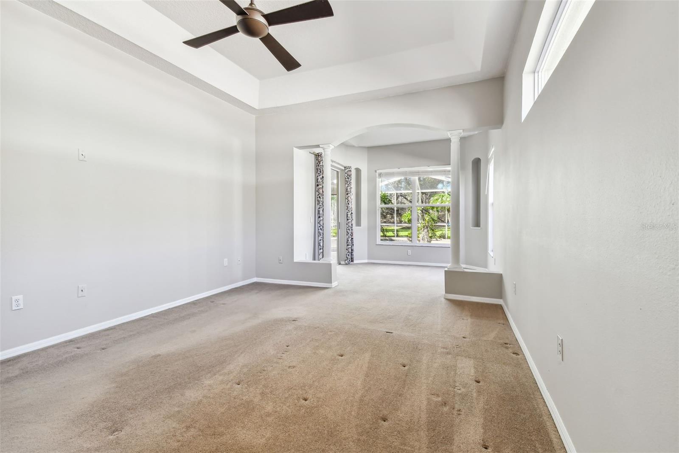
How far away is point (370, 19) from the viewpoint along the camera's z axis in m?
3.30

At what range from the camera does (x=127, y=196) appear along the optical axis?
3277mm

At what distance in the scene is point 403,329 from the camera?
9.82 ft

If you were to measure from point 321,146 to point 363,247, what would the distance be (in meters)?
3.57

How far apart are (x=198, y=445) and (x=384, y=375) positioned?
48.3 inches

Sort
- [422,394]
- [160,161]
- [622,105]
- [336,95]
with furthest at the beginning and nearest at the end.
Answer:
[336,95]
[160,161]
[422,394]
[622,105]

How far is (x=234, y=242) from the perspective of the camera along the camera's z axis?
4852 mm

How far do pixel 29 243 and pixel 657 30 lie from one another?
403 cm

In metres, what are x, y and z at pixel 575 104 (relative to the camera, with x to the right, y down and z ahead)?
(1.13, -0.58, 1.38)

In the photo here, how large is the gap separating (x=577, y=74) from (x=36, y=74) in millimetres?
4013

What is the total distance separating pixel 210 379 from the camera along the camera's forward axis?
207 cm

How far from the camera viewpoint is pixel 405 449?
55.9 inches

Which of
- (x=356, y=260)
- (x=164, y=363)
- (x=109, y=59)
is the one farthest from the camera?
(x=356, y=260)

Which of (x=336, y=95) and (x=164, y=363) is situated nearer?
(x=164, y=363)

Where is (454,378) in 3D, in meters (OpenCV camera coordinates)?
(0.82, 1.08, 2.07)

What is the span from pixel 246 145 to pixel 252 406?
431 centimetres

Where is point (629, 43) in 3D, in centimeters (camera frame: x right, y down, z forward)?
(92, -58, 92)

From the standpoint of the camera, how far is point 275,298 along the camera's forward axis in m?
4.19

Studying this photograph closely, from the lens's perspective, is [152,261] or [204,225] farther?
[204,225]

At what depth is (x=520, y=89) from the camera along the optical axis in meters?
2.67

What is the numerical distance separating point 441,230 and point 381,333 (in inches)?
199

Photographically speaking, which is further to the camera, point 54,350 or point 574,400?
point 54,350

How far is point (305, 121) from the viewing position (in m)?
4.96
